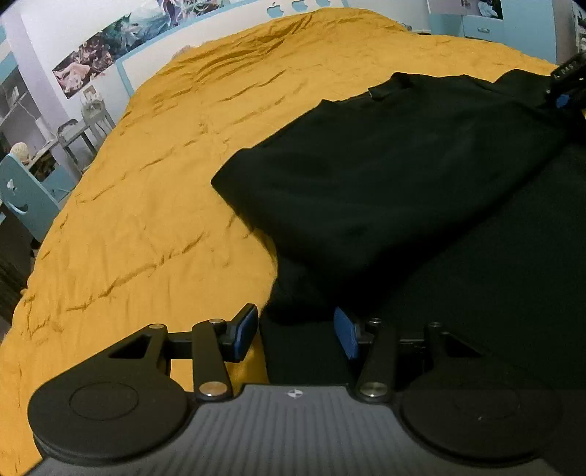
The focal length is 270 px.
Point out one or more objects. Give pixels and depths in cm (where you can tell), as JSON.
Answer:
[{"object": "mustard bedspread", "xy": [154, 204], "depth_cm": 31.6}, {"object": "black garment", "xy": [385, 190]}]

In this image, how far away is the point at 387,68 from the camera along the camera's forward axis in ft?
1.632

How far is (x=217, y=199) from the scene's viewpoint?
0.292 m

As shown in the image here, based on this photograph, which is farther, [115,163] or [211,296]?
[115,163]

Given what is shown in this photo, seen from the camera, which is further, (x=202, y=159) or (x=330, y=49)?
(x=330, y=49)

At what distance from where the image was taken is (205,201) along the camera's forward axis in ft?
0.962

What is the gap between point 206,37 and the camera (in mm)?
1235

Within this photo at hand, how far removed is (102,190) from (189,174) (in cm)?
22.4

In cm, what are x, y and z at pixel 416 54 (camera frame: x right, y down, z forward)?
(33.7, -53.2, 56.4)

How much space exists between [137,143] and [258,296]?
658 mm

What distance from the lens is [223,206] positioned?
27.8 centimetres

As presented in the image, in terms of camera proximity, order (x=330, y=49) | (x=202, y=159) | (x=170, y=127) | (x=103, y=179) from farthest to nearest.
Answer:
(x=330, y=49)
(x=170, y=127)
(x=103, y=179)
(x=202, y=159)

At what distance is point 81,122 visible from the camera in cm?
105.8

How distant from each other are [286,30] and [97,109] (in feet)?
3.826

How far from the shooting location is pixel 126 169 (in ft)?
1.540

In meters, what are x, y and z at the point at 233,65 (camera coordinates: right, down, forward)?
(-0.294, -0.856, 1.068)

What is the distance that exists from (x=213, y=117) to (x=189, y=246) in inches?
17.45

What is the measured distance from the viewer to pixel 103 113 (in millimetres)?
1186
